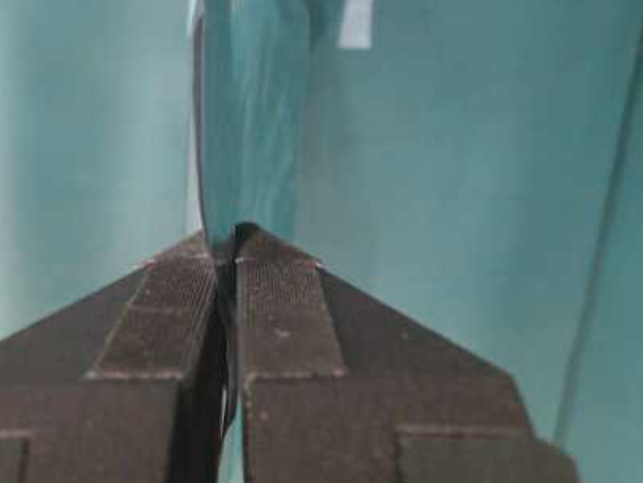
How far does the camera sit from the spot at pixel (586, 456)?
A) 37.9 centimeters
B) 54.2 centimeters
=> A
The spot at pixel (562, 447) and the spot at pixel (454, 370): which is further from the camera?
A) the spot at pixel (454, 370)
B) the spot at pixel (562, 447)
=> B
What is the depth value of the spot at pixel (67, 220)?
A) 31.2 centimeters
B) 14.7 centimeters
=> A
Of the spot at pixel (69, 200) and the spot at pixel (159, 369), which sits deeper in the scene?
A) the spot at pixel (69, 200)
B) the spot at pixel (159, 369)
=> A
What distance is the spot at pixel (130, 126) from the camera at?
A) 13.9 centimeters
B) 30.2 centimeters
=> B
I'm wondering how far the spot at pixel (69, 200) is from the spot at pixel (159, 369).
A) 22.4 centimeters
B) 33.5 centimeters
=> A
